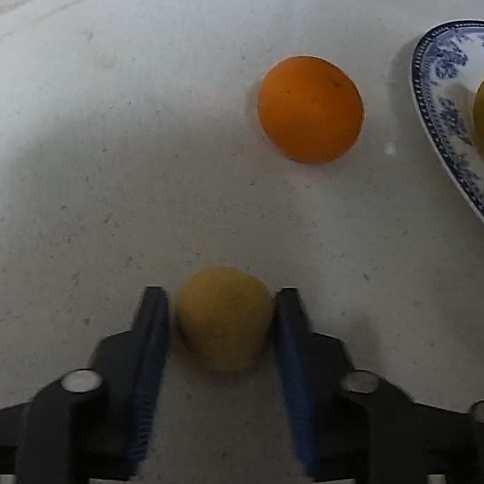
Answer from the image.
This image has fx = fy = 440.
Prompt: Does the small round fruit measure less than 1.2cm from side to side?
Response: No.

